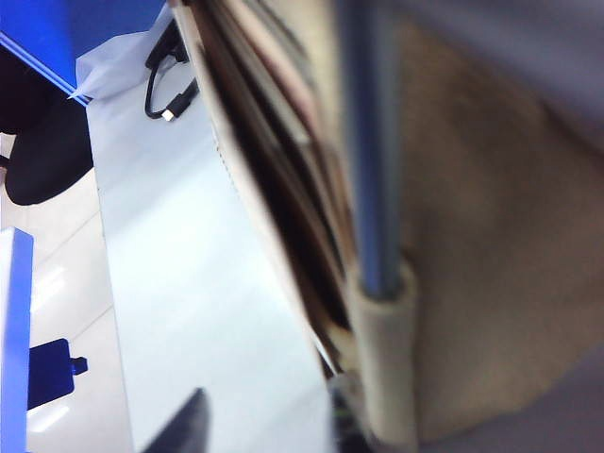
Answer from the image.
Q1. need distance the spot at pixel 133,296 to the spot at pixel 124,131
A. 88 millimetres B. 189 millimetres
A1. B

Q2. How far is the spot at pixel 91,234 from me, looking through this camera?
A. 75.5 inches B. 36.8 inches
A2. A

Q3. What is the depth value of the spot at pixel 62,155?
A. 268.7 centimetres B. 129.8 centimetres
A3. B

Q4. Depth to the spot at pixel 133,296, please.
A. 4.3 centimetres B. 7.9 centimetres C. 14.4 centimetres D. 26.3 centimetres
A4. D

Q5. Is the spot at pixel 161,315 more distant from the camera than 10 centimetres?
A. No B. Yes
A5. B

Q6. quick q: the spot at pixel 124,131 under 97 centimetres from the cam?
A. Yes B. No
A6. A

